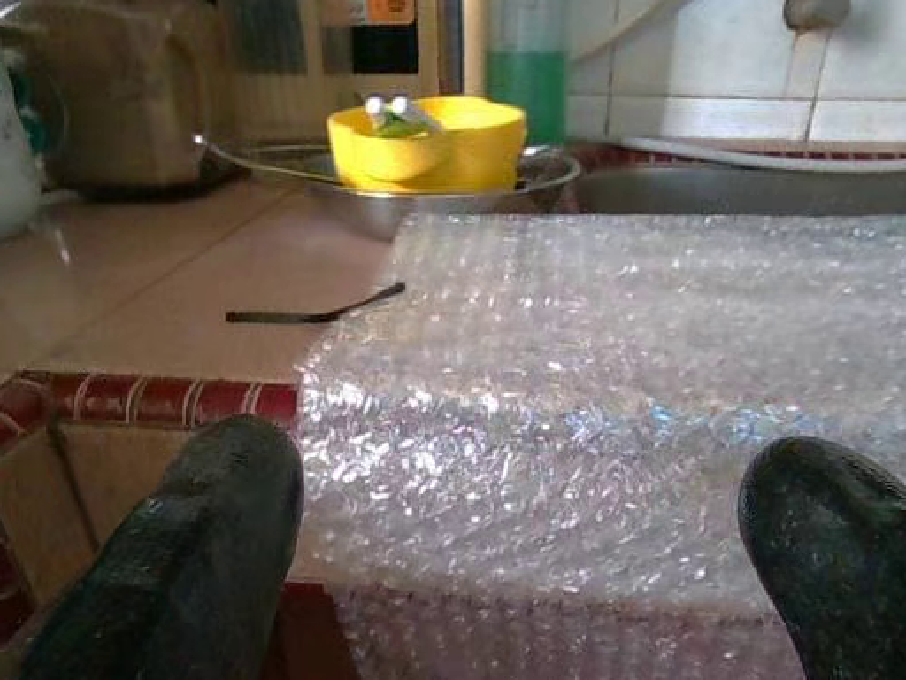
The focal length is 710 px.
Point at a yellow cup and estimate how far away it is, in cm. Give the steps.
Pixel: (471, 158)
Endpoints: (331, 144), (522, 144)
Size in the image = 522 - 331 = 191 px
True size ~ 10.2 cm
Distance from the camera = focal length * true size / size in the image = 710 * 10.2 / 191 = 37.9 cm
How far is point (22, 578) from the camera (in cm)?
23.6
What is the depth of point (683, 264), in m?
0.289
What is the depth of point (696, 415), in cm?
20.4
